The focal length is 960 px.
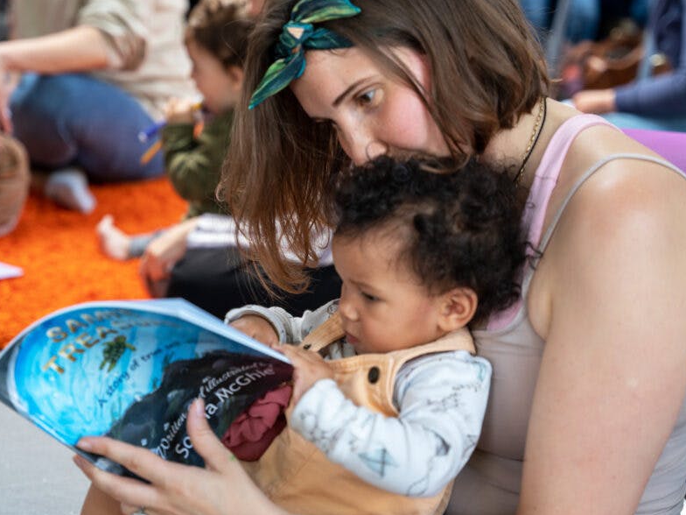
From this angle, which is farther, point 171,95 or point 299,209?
point 171,95

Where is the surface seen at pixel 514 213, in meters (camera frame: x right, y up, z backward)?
(0.16, 0.04, -0.92)

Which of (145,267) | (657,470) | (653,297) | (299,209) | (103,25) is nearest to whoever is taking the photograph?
(653,297)

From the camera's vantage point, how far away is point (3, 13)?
5235 millimetres

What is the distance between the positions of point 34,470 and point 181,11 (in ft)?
5.52

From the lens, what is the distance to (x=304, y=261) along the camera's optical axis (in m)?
1.20

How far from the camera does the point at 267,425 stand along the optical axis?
0.96m

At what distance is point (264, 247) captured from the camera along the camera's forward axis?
1.18m

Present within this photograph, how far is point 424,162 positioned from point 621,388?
275mm

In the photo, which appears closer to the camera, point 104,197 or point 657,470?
point 657,470

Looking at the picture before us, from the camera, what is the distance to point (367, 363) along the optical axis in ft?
3.07

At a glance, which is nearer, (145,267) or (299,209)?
(299,209)

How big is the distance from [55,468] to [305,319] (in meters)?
0.63

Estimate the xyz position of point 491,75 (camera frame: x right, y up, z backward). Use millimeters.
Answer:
(146, 179, -949)

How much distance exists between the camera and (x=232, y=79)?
6.67 feet

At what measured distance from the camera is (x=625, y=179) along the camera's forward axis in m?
0.85

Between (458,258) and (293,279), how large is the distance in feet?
1.14

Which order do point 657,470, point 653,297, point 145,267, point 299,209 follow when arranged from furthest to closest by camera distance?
point 145,267
point 299,209
point 657,470
point 653,297

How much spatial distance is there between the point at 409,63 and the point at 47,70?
1.72 m

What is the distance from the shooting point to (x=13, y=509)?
1407 mm

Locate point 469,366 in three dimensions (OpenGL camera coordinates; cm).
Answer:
(12, -10, -90)

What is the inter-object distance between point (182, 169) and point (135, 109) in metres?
0.67

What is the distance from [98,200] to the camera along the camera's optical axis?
275 cm
